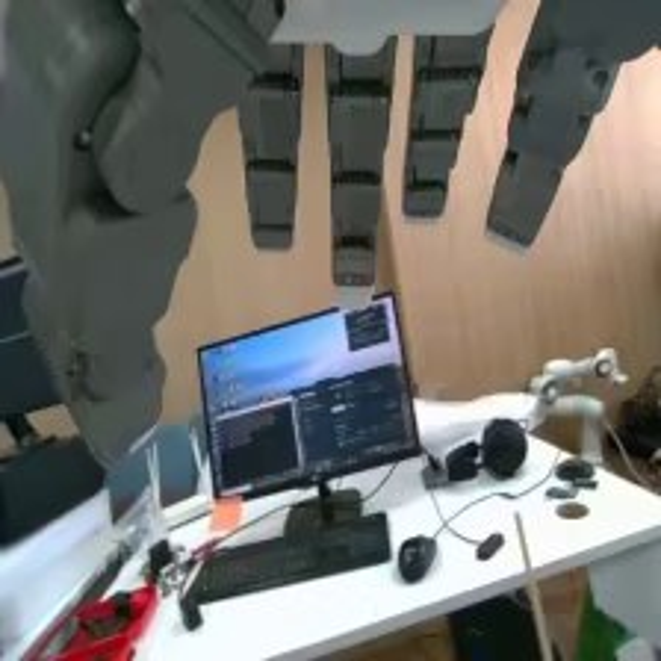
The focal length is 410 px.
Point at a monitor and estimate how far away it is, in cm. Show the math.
Location: (320, 396)
Endpoints: (207, 424), (405, 375)
Size in pixels = √((405 − 207)² + (424 − 375)²) = 204 px
Physical size ≈ 51.9 cm
Depth = focal length × physical size ÷ size in pixels = 410 × 51.9 ÷ 204 = 104.3 cm
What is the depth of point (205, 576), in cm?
88.3
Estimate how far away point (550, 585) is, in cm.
176.3
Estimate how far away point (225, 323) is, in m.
2.69
